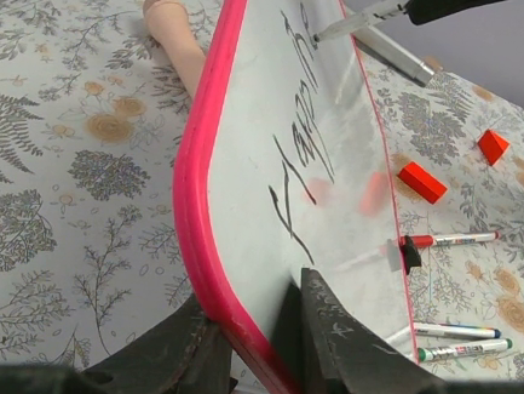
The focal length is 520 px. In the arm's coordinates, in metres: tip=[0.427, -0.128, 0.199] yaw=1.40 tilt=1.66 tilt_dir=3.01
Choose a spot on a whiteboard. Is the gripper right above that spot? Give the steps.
Whiteboard: at (284, 207)
Going straight down, the gripper lands at: (263, 282)
Offset right in the picture ≈ 0.003 m
Offset up in the picture ≈ 0.020 m
Picture right, in the arm's axes = (cos(yaw), sin(yaw)) = (cos(1.40), sin(1.40)) = (0.170, 0.985)
Picture up, in the arm's axes = (-sin(yaw), cos(yaw)) = (-0.985, 0.170)
Move = offset right · picture right + offset up · picture up = 0.003 · (0.170, 0.985) + 0.020 · (-0.985, 0.170) = (-0.019, 0.006) m
Goal = tip + move = (0.427, -0.128) + (-0.019, 0.006) = (0.408, -0.122) m
Length of the move = √((-0.019)² + 0.006²) = 0.01992 m
Lined up (within 0.02 m)? 0.01992 < 0.02, so yes
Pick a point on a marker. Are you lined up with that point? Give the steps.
Marker: at (470, 349)
Going straight down, the gripper lands at: (263, 282)
Offset right in the picture ≈ 0.239 m
Offset up in the picture ≈ 0.135 m, ignoring height (the point only appears below the landing spot because of the viewpoint)
Picture right, in the arm's axes = (cos(yaw), sin(yaw)) = (cos(1.40), sin(1.40)) = (0.170, 0.985)
Picture up, in the arm's axes = (-sin(yaw), cos(yaw)) = (-0.985, 0.170)
Move = offset right · picture right + offset up · picture up = 0.239 · (0.170, 0.985) + 0.135 · (-0.985, 0.170) = (-0.092, 0.258) m
Goal = tip + move = (0.427, -0.128) + (-0.092, 0.258) = (0.335, 0.130) m
Length of the move = √((-0.092)² + 0.258²) = 0.274 m
Lined up (within 0.02 m)? 0.274 ≥ 0.02, so no
